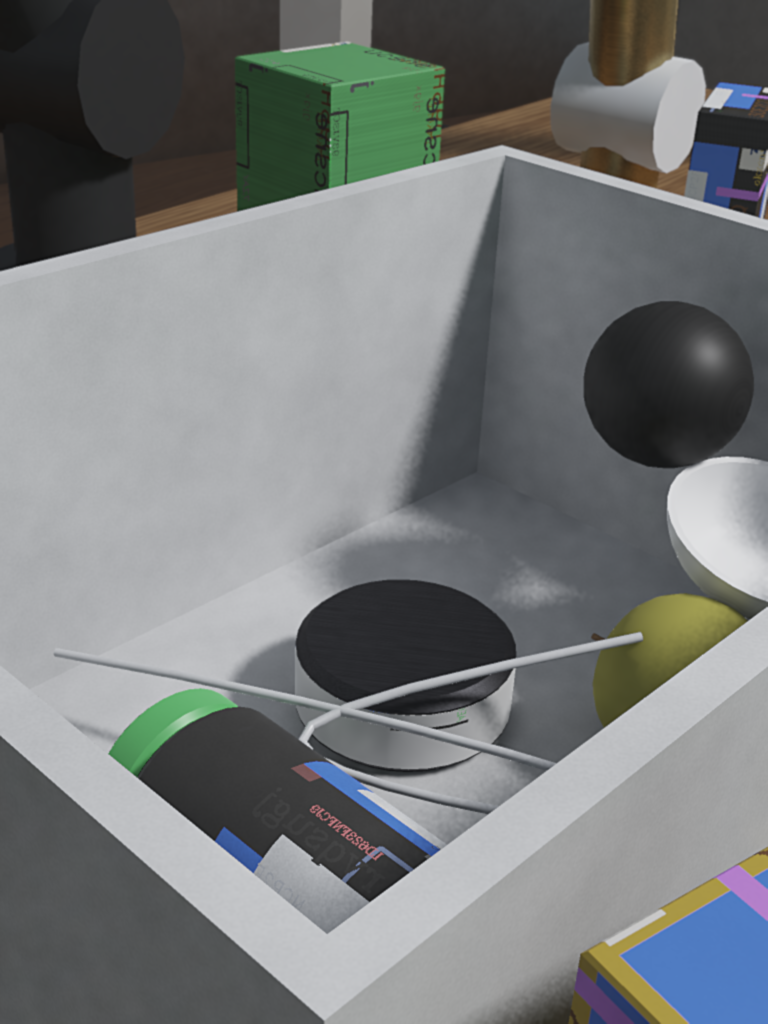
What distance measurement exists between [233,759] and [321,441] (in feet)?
0.741

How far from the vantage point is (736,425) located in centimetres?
51.1

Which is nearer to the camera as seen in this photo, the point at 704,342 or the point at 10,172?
the point at 704,342

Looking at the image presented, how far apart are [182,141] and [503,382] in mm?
3262

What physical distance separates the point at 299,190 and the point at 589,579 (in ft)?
0.754

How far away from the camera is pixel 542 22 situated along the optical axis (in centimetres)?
431.0

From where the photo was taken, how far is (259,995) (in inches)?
8.16

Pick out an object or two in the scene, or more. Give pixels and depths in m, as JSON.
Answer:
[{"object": "can", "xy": [397, 653], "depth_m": 0.495}]

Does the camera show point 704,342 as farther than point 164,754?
Yes

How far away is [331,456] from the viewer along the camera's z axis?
1.978 feet

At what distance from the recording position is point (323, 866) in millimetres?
362

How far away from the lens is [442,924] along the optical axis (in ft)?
0.695

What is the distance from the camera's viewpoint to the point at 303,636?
1.652ft

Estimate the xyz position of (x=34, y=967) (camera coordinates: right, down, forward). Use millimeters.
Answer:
(-74, 96, 278)

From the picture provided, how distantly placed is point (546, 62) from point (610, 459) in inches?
160.14

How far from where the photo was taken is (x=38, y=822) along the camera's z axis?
24.8 cm

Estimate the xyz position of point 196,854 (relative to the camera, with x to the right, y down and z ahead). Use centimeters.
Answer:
(-3.2, 5.8, 22.3)

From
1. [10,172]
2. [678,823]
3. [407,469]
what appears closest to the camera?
[678,823]
